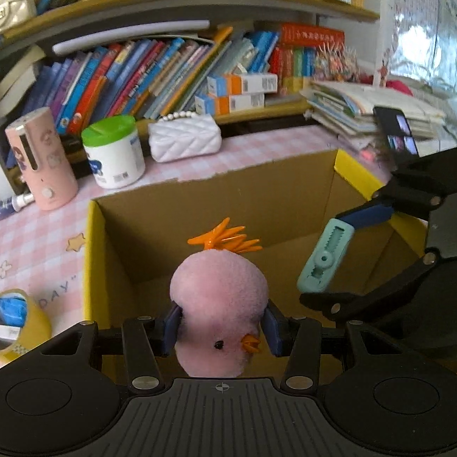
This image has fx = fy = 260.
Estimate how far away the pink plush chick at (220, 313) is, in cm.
12.5
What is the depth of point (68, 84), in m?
0.372
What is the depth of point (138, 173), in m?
0.398
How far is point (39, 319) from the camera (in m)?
0.212
